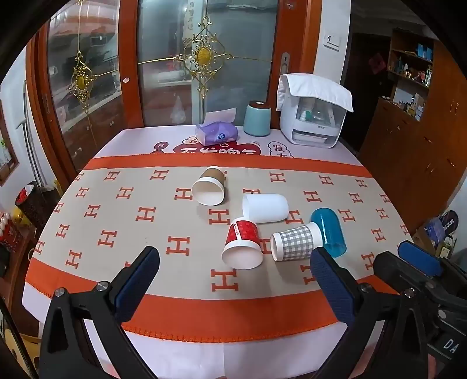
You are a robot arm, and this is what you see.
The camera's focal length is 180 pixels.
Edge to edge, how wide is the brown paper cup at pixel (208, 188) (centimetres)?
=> Approximately 6.8 centimetres
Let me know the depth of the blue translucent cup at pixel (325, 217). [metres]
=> Approximately 0.345 metres
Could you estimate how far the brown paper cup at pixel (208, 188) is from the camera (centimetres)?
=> Approximately 40.3 centimetres
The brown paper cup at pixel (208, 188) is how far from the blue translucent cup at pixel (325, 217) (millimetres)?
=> Approximately 265 millimetres
